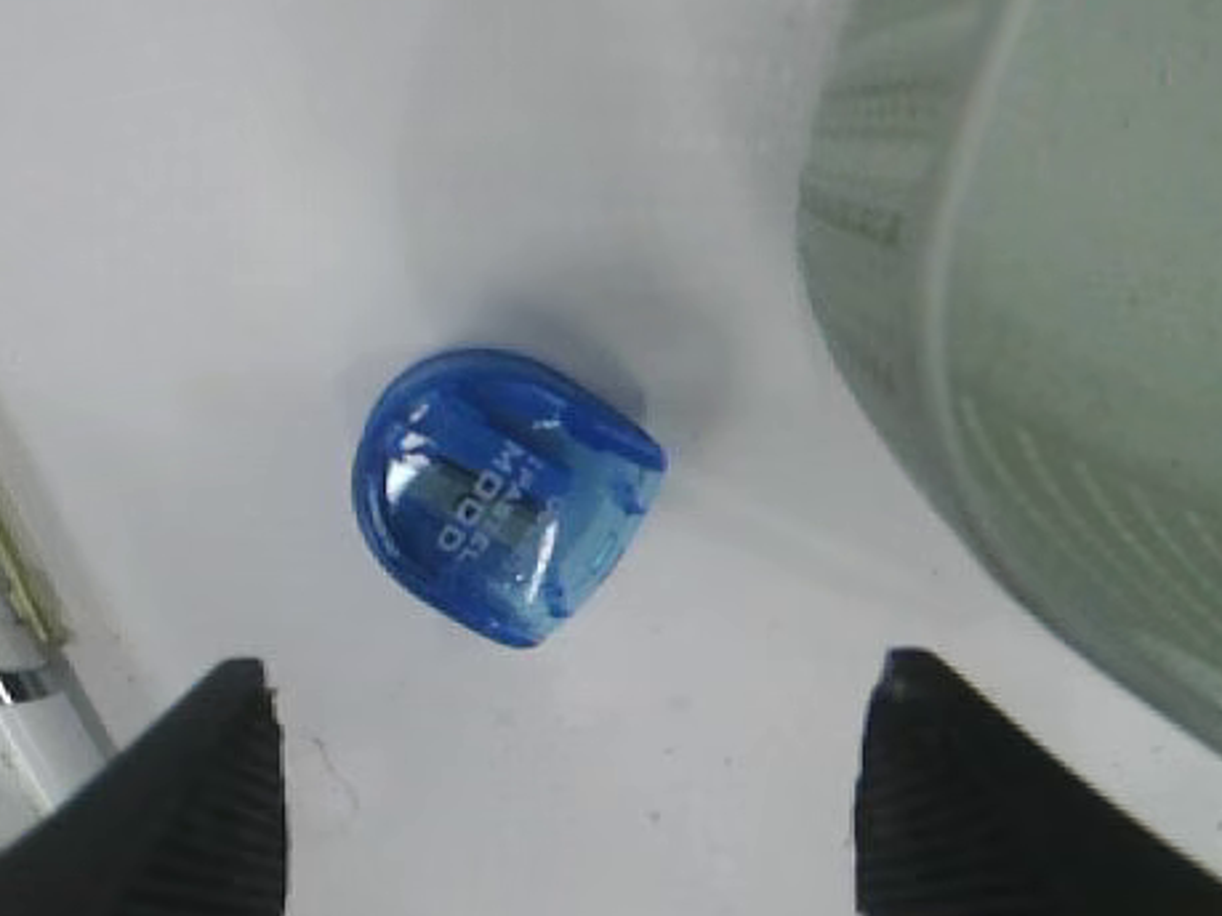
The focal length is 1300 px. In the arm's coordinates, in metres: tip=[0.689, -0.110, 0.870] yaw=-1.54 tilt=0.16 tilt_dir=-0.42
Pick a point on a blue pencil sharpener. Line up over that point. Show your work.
Blue pencil sharpener: pixel (501, 483)
Where the gripper would land: (529, 484)
Gap right in the picture ≈ -0.003 m
Gap up in the picture ≈ 0.001 m
Picture right, in the arm's axes = (cos(yaw), sin(yaw)) = (cos(-1.54), sin(-1.54)) = (0.031, -1.000)
Picture up, in the arm's axes = (-sin(yaw), cos(yaw)) = (1.000, 0.031)
Move = gap right × picture right + gap up × picture up = -0.003 × (0.031, -1.000) + 0.001 × (1.000, 0.031) = (0.001, 0.003) m
New position = tip + move = (0.689, -0.110) + (0.001, 0.003) = (0.690, -0.107) m
Length of the move = √(0.001² + 0.003²) = 0.003 m
Lined up to begin with (within 0.02 m)? 0.003 < 0.02, so yes
